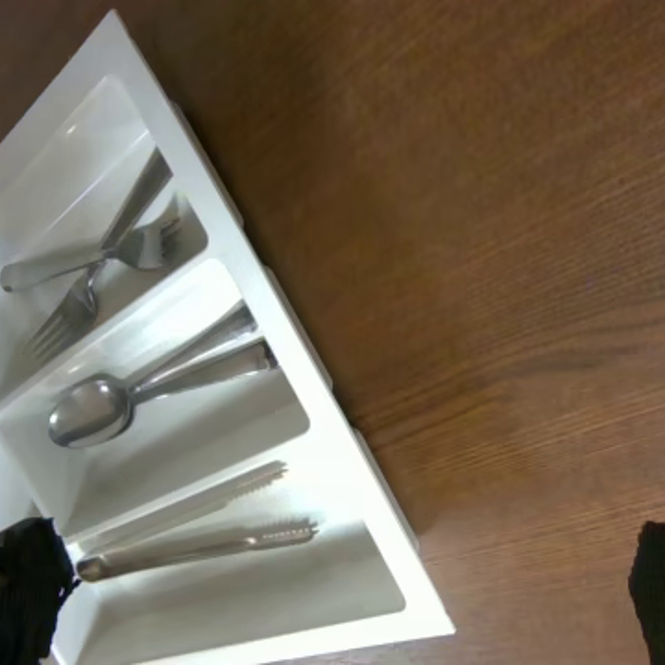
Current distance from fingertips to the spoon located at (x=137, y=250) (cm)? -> 30.1 centimeters
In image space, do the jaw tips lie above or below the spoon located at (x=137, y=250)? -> below
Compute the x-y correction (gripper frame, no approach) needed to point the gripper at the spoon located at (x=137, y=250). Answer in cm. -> left: 12.5 centimeters, down: 3.3 centimeters
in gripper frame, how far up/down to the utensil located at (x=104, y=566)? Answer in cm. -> down: 28.2 centimeters
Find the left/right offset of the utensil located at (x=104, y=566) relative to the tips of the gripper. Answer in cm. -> left: 18.5 centimeters
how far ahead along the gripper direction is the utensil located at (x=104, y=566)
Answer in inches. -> 10.5 inches
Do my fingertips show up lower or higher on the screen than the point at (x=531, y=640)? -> higher
